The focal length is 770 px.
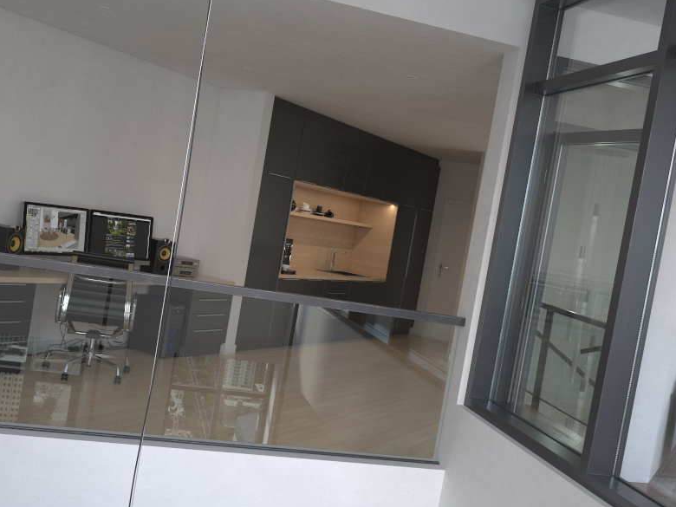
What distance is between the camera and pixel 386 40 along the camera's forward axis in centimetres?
479

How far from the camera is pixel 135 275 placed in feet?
13.4

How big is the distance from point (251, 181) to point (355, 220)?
11.0 feet

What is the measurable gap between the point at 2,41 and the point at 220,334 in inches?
128

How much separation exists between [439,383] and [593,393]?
1.37m

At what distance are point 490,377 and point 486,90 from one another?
7.82 ft

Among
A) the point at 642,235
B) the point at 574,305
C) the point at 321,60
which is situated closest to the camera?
the point at 642,235

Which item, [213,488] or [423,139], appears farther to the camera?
[423,139]

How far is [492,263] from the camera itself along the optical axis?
4.43m

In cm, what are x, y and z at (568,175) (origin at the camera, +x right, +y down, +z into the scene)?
(121, -41, 401)

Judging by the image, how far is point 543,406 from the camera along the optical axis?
3.90 meters

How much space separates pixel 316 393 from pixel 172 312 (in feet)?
3.09

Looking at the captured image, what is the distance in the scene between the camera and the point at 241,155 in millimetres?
7868

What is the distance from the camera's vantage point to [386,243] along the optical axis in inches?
423

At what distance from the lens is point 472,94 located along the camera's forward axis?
20.0 feet

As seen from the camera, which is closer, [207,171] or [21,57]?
[21,57]

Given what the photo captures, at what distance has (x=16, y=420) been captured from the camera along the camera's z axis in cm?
401

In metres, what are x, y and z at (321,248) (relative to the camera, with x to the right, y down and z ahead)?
(-0.21, -0.07, 10.29)

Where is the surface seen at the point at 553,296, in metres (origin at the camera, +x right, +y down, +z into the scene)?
(1.12, 0.22, 3.98)

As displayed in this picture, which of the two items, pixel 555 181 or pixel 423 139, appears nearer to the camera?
pixel 555 181

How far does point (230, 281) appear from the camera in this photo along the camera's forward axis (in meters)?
7.84

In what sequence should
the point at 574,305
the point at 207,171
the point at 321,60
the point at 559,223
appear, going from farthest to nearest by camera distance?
the point at 207,171, the point at 321,60, the point at 559,223, the point at 574,305

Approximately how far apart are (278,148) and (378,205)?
3020 millimetres
